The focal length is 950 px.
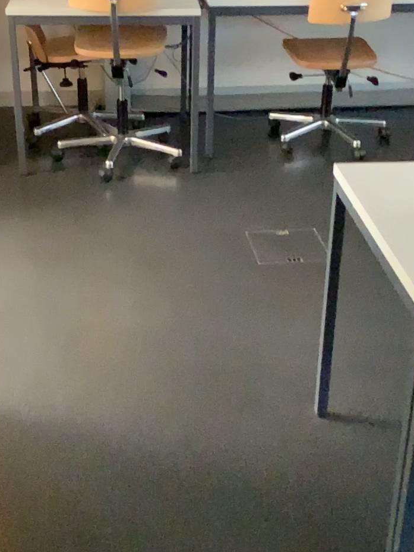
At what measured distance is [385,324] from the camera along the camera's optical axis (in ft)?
8.98

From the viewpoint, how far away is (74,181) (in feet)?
13.5

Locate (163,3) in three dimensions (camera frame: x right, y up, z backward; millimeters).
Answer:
(-185, 1154, -3961)

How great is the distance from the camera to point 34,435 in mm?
2505

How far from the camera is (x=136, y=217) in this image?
12.4 feet

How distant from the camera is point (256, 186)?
4.13 meters

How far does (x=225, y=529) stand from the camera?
221 cm

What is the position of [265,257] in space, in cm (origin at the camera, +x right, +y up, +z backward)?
(22, 7, -350)

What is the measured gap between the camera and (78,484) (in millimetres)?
2341

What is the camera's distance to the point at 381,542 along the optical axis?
2147 mm

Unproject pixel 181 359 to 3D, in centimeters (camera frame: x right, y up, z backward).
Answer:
(-8, -25, -285)

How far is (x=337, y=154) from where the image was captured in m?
4.51
